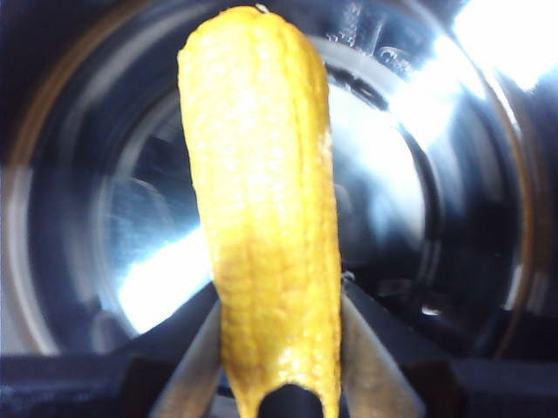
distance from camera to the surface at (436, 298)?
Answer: The surface at (436, 298) sits about 16.0 centimeters away.
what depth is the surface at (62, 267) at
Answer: 15.9 centimeters, roughly.
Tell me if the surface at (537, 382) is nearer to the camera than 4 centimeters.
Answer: no
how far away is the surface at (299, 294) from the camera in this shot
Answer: Estimated at 9.2 centimeters.
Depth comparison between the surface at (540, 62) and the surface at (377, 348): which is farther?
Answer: The surface at (540, 62) is the farther one.
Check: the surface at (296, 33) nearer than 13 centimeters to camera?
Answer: yes
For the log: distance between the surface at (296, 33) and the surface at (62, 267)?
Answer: ~13.0 centimeters
